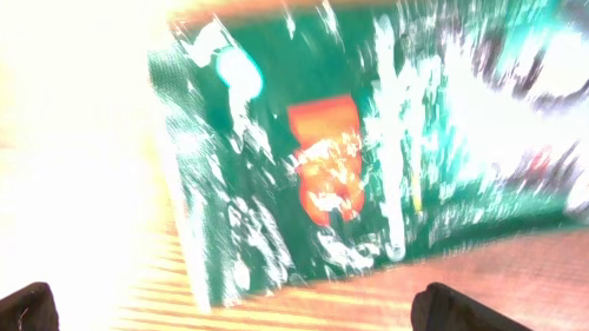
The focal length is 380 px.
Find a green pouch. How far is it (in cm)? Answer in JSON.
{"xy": [391, 127], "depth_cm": 17.4}
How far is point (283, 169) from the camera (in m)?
0.18
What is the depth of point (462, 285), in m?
0.21
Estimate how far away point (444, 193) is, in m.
0.18
